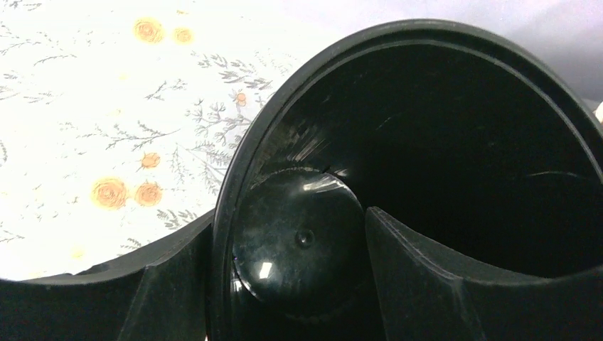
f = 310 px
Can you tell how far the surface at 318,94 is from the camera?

14.3 centimeters or so.

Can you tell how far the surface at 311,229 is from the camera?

16.3 centimeters or so.

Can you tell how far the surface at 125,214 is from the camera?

33.1 centimeters or so.

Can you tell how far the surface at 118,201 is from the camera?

33.1 centimeters or so.

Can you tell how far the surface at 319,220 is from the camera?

16.5 centimeters or so.

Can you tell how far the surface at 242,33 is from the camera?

40.5 centimeters or so.

